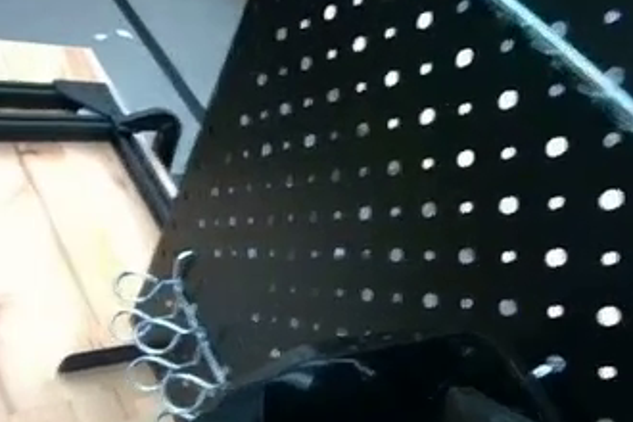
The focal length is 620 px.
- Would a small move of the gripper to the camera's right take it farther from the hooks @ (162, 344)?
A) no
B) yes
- B
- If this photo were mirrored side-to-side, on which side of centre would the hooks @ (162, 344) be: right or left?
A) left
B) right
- B
